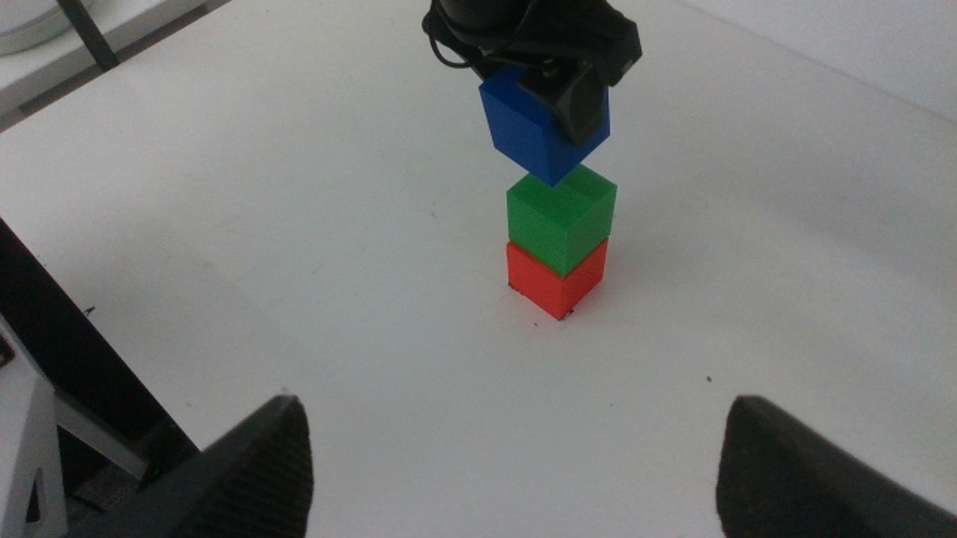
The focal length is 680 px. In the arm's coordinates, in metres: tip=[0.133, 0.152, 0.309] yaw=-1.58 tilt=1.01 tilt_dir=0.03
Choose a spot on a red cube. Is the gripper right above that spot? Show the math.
Red cube: pixel (557, 292)
Spot straight below the gripper: below the image
Gap right in the image ≈ 0.032 m
Gap up in the image ≈ 0.219 m
Image right, in the arm's axes = (cos(yaw), sin(yaw)) = (cos(-1.58), sin(-1.58)) = (-0.009, -1.000)
Image up, in the arm's axes = (-sin(yaw), cos(yaw)) = (1.000, -0.009)
Move = gap right × image right + gap up × image up = 0.032 × (-0.009, -1.000) + 0.219 × (1.000, -0.009) = (0.219, -0.034) m
Target = tip + move = (0.133, 0.152) + (0.219, -0.034) = (0.352, 0.118) m
Distance to move = √(0.219² + (-0.034)²) = 0.222 m
Lined up (within 0.02 m)? 0.222 ≥ 0.02, so no
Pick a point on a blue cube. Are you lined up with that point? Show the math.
Blue cube: pixel (530, 141)
Spot straight below the gripper: below the image
Gap right in the image ≈ 0.012 m
Gap up in the image ≈ 0.220 m
Image right, in the arm's axes = (cos(yaw), sin(yaw)) = (cos(-1.58), sin(-1.58)) = (-0.009, -1.000)
Image up, in the arm's axes = (-sin(yaw), cos(yaw)) = (1.000, -0.009)
Move = gap right × image right + gap up × image up = 0.012 × (-0.009, -1.000) + 0.220 × (1.000, -0.009) = (0.220, -0.014) m
Target = tip + move = (0.133, 0.152) + (0.220, -0.014) = (0.353, 0.138) m
Distance to move = √(0.220² + (-0.014)²) = 0.220 m
Lined up (within 0.02 m)? 0.220 ≥ 0.02, so no
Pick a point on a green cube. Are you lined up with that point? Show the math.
Green cube: pixel (559, 215)
Spot straight below the gripper: below the image
Gap right in the image ≈ 0.030 m
Gap up in the image ≈ 0.224 m
Image right, in the arm's axes = (cos(yaw), sin(yaw)) = (cos(-1.58), sin(-1.58)) = (-0.009, -1.000)
Image up, in the arm's axes = (-sin(yaw), cos(yaw)) = (1.000, -0.009)
Move = gap right × image right + gap up × image up = 0.030 × (-0.009, -1.000) + 0.224 × (1.000, -0.009) = (0.224, -0.032) m
Target = tip + move = (0.133, 0.152) + (0.224, -0.032) = (0.357, 0.120) m
Distance to move = √(0.224² + (-0.032)²) = 0.226 m
Lined up (within 0.02 m)? 0.226 ≥ 0.02, so no
